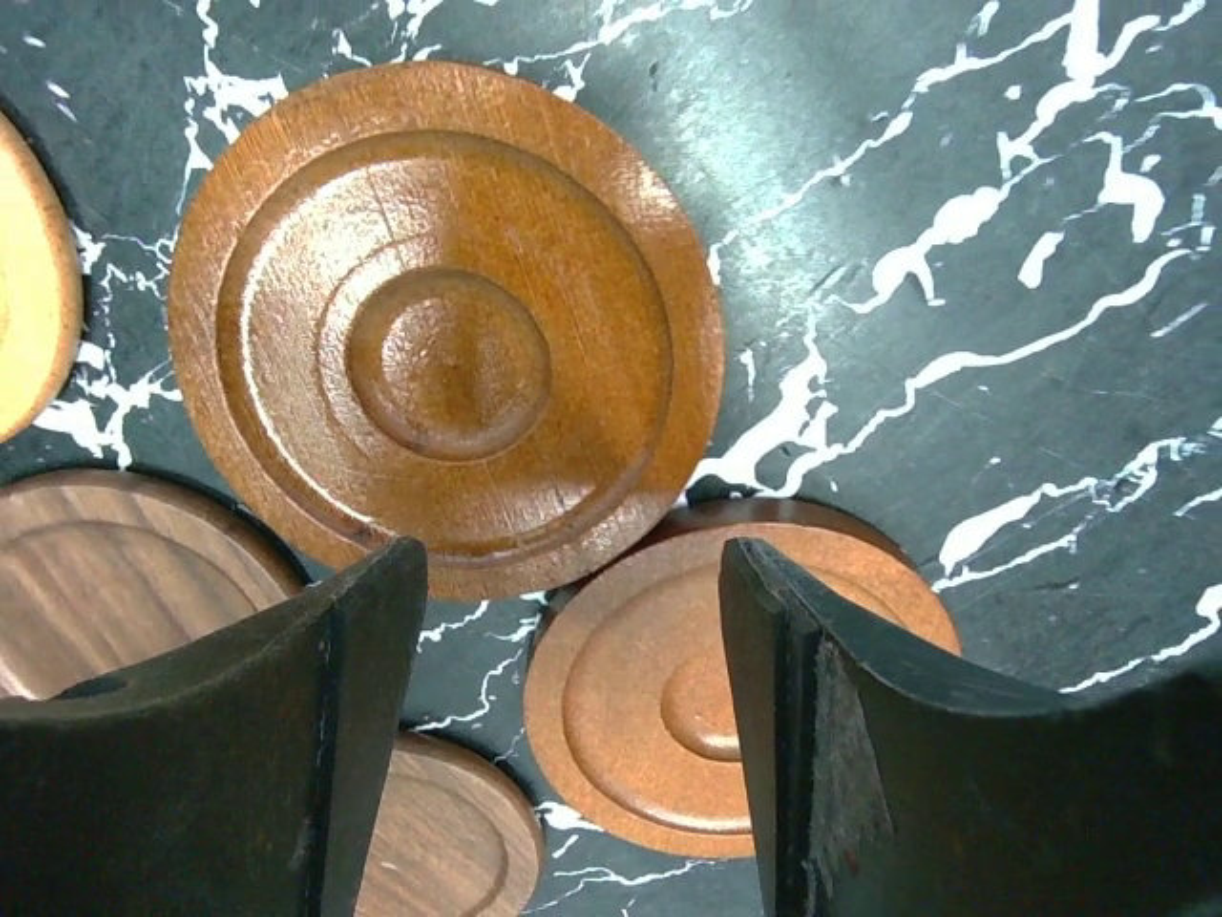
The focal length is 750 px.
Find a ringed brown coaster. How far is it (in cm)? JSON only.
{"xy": [447, 319], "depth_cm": 15.0}
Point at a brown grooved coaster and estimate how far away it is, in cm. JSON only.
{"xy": [125, 568], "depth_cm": 17.2}
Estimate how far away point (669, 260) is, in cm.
14.1
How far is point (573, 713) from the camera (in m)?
0.189
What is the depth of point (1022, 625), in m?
0.193
